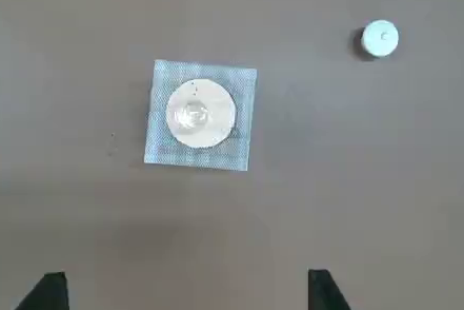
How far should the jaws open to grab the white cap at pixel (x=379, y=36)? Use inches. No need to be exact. 2 inches
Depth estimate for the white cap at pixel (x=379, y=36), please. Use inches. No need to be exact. 23 inches
